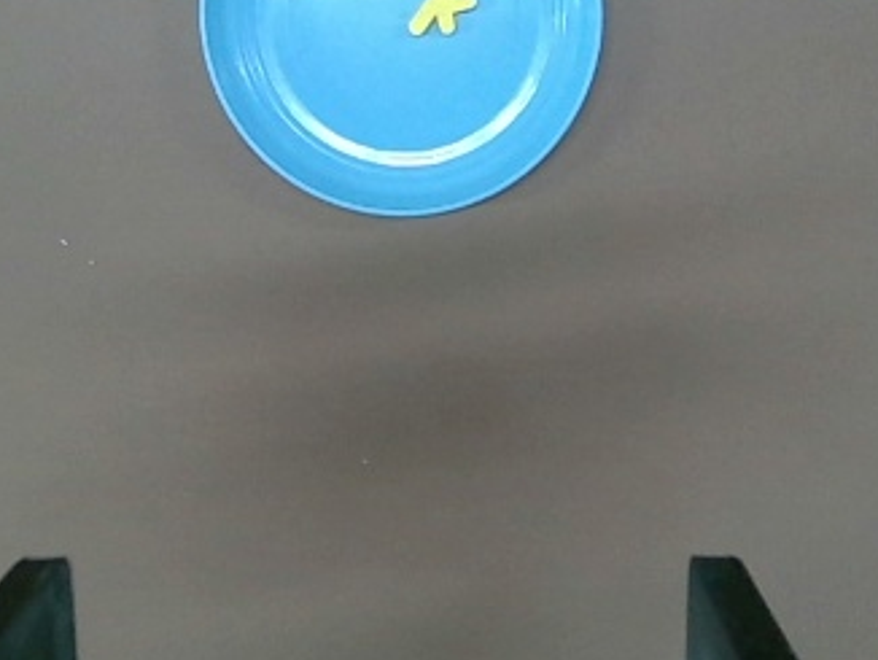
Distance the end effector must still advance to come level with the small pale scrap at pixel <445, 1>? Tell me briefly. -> About 37.3 centimeters.
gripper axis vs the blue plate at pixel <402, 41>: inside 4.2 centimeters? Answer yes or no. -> No.
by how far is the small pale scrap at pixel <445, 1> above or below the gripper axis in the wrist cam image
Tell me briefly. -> About 12.3 centimeters up.
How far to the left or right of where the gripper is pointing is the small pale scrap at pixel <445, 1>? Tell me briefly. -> 0.7 centimeters right, roughly.
